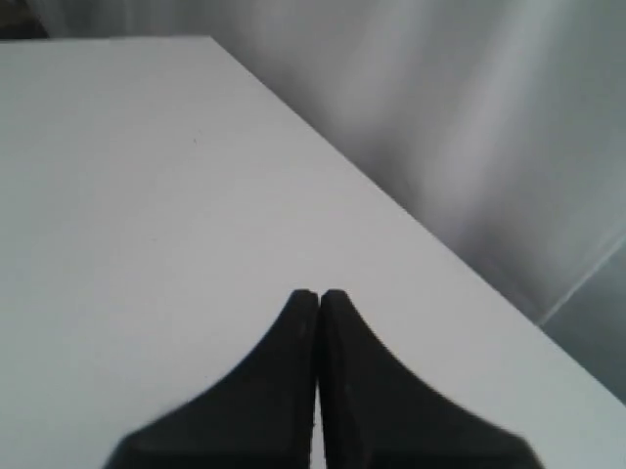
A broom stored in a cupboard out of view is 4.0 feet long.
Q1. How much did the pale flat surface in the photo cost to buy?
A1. Can't tell from the photo.

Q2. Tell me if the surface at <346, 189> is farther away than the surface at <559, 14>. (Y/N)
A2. Y

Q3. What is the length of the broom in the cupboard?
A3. 4.0 feet

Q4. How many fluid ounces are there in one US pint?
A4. There are 16 US fluid ounces in one US pint.

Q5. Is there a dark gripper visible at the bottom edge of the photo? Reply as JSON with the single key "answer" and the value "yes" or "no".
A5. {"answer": "yes"}

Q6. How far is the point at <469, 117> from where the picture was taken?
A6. 24.6 inches

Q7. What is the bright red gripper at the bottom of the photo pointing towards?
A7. The gripper is black, not red.

